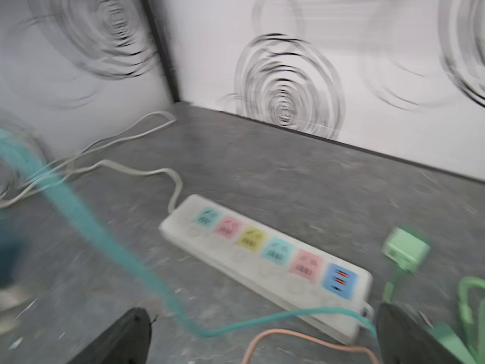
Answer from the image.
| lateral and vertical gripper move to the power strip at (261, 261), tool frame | 5mm to the left / 144mm down |
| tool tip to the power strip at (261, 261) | 229mm |
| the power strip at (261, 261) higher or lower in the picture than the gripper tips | higher |
